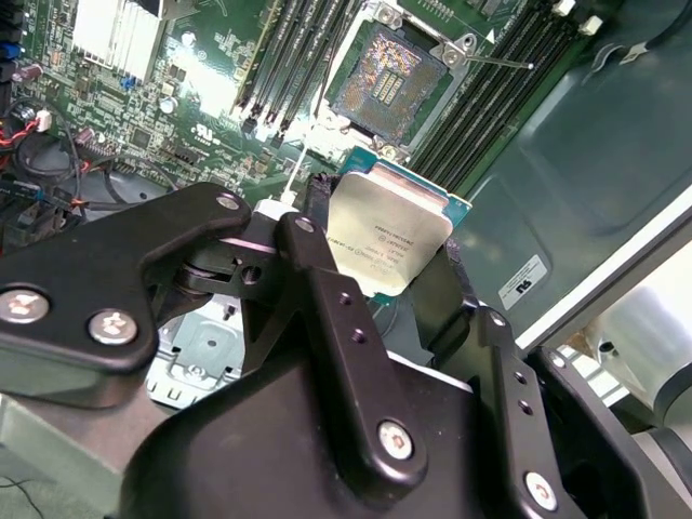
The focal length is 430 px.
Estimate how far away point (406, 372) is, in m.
0.089
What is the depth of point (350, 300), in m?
0.088
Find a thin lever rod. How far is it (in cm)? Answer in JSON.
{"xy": [496, 61], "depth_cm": 23.1}
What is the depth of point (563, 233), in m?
0.208
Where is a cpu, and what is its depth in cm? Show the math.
Pixel: (391, 247)
Endpoints: (329, 197), (432, 257)
Size in pixels = √((432 - 329)² + (257 - 197)²) = 119 px
Actual size ≈ 4.3 cm
Depth = focal length · actual size / size in pixels = 430 · 4.3 / 119 = 15.5 cm
